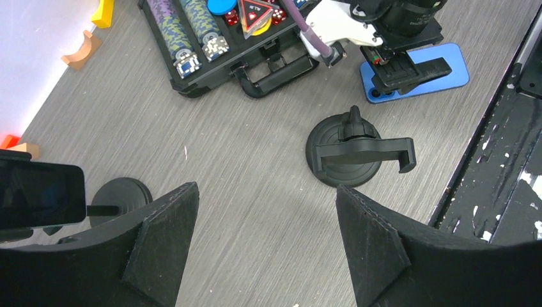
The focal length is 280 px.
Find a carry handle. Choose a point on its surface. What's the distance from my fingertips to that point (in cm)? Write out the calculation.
Where the fingertips would meet: pixel (265, 188), depth ≈ 14.9 cm
Carry handle: pixel (294, 70), depth ≈ 43.7 cm
Ahead = object depth − fingertip depth = 43.7 − 14.9 = 28.8 cm
Right of the fingertips ≈ 4.0 cm
Down from the fingertips ≈ -15.2 cm
Straight-line distance = √(ahead² + right² + down²) = √(28.8² + 4.0² + (-15.2)²) = 32.8 cm
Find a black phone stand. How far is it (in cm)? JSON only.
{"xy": [123, 195], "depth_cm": 45.4}
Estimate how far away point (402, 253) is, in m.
0.075
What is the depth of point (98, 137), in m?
0.507
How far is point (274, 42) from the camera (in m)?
0.420
